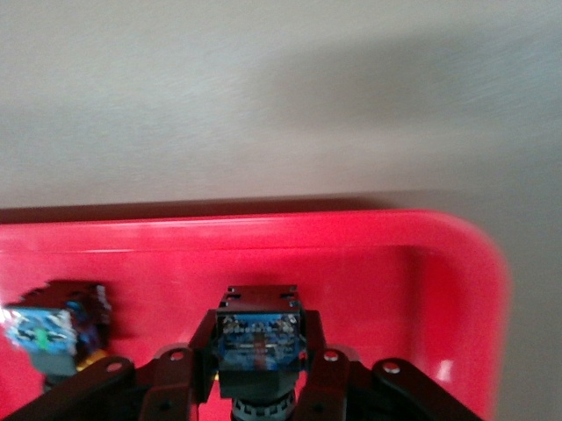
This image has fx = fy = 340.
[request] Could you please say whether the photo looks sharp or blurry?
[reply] Somewhat blurry
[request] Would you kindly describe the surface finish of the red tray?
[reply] Smooth and shiny
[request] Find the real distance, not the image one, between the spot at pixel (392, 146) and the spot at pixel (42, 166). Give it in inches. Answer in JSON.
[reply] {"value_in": 6.6}
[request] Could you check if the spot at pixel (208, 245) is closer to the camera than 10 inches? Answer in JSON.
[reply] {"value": true}
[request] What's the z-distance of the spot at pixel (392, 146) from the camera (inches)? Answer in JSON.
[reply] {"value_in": 5.7}
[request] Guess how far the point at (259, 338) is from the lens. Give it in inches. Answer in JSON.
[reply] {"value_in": 5.3}
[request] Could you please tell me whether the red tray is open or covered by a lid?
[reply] Open, no lid
